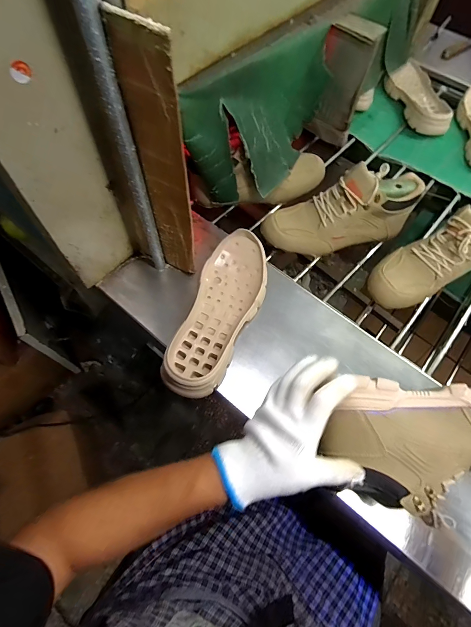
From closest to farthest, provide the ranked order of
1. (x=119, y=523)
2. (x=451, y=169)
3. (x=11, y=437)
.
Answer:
(x=119, y=523) < (x=451, y=169) < (x=11, y=437)

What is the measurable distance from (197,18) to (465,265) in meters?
0.54

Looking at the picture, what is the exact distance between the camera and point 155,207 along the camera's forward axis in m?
0.47

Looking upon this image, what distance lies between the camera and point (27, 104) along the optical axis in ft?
1.05

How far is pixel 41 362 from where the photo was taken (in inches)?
38.84

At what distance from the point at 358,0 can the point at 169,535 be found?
103.3cm

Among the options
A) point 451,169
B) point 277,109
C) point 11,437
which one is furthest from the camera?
point 11,437

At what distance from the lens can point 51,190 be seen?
0.39 m

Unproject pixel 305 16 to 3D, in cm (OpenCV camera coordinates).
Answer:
(12.2, -51.6, 57.5)

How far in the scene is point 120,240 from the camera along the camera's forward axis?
21.06 inches

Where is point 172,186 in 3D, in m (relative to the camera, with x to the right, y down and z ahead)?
(-0.079, -0.159, 0.416)

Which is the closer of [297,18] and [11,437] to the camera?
[297,18]

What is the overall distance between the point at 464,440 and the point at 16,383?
3.502ft

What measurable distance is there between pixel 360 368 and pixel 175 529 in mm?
373

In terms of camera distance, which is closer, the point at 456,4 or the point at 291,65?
the point at 291,65

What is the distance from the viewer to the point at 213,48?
457mm

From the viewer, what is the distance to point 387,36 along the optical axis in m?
0.81

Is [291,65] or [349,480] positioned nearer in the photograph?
[349,480]

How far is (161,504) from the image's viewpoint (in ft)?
1.19

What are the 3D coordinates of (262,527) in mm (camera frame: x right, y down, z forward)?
(43, 341, 527)

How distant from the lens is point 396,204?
22.82 inches

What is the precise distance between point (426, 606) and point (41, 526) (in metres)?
1.13

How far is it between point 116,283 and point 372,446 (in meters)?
0.45
